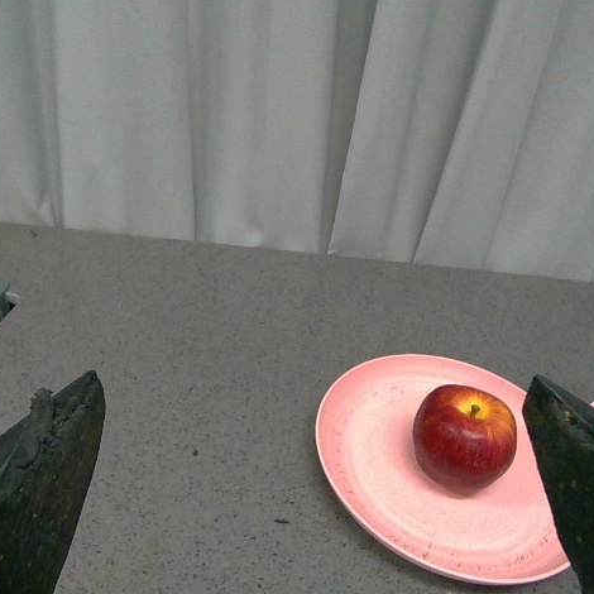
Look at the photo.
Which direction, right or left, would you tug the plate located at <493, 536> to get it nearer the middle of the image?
Left

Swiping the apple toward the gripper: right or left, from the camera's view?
Left

